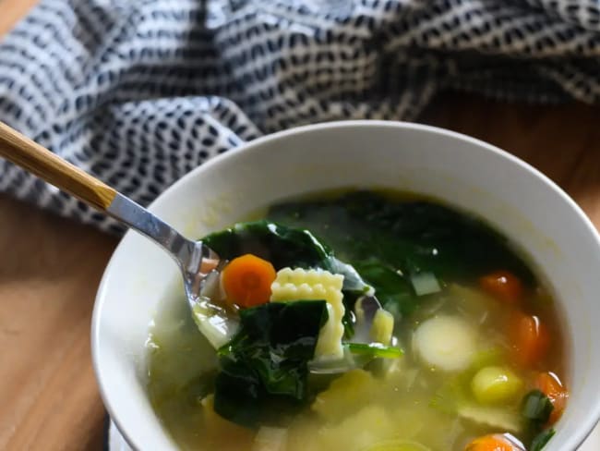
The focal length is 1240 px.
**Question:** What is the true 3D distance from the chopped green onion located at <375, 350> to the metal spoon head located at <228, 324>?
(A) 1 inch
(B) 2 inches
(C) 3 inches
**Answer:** (B) 2 inches

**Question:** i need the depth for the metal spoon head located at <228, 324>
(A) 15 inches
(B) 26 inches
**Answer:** (A) 15 inches

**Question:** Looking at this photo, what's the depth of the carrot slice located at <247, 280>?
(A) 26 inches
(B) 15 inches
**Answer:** (B) 15 inches

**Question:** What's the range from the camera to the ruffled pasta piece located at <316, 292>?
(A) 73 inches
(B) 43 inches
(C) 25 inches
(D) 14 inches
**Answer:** (D) 14 inches

